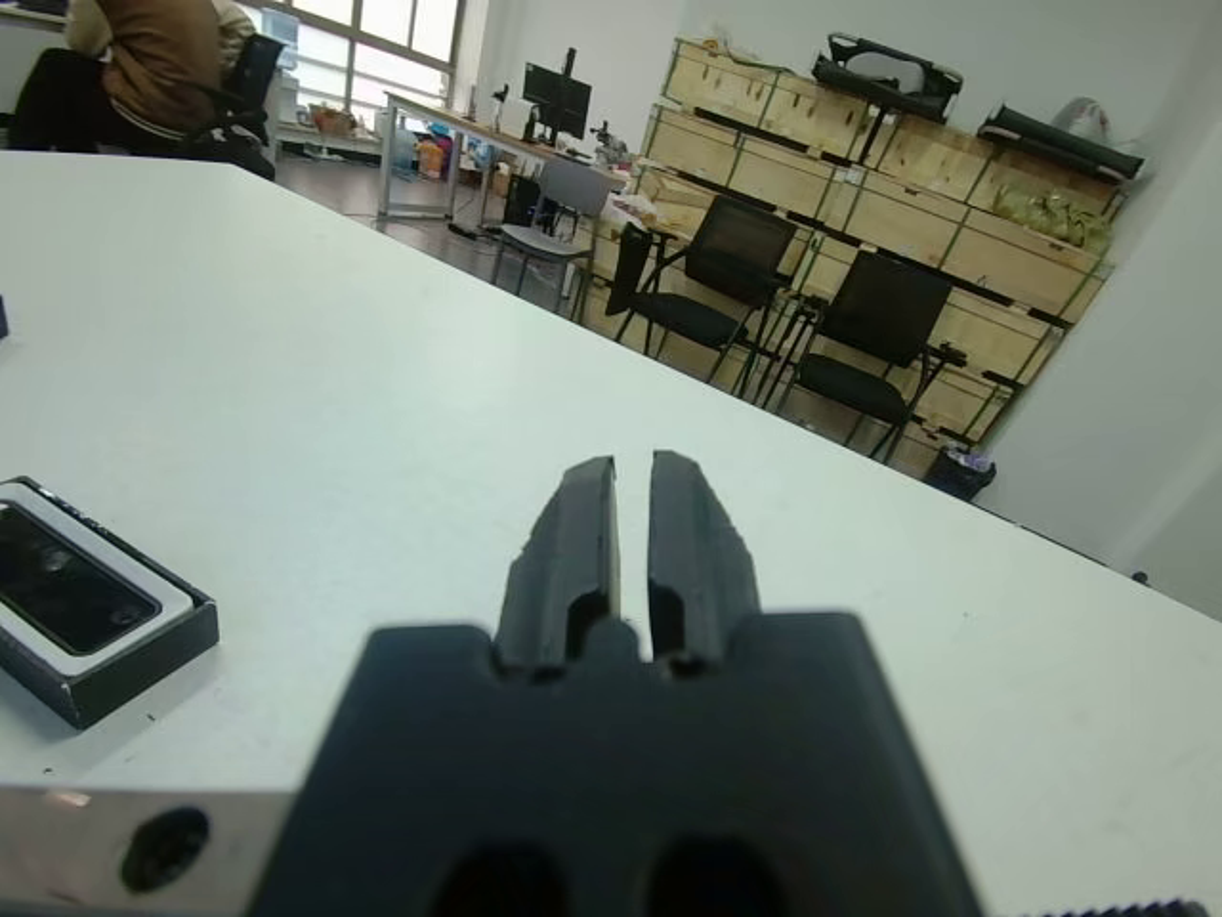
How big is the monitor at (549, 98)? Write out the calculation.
Real size ~ 36.8 cm
Edges: (524, 90), (587, 111)
Size in the image = sqrt((587 - 524)**2 + (111 - 90)**2) = 66 px
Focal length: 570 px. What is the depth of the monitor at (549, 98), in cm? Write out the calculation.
Depth = focal length * real size / size in the image = 570 * 36.8 / 66 = 317.8 cm
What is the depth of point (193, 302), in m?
0.439
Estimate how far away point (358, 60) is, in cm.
386.2
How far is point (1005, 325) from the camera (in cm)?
211.3
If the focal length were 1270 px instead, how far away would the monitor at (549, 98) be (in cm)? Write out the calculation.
Depth = focal length * real size / size in the image = 1270 * 36.8 / 66 = 708.1 cm
